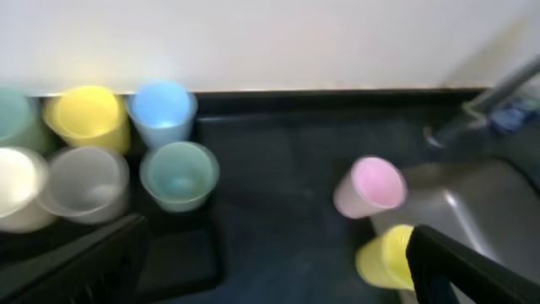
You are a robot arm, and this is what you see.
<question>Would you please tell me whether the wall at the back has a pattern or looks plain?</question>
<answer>The wall looks plain and pale, with no clear pattern.</answer>
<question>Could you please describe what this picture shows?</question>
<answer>Several pastel-coloured cups stand on a dark surface to the left, while a pink cup and a yellow cup are by a grey metal sink on the right, with dark gripper fingers at the bottom edge.</answer>
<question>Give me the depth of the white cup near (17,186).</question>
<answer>25.6 cm</answer>
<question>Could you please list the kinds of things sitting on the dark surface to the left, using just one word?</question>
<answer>Cups</answer>
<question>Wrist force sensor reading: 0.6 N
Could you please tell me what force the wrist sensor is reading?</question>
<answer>It reads 0.6 N.</answer>
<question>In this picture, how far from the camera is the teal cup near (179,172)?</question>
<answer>31.8 cm</answer>
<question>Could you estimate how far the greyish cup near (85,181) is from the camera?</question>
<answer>29.4 cm</answer>
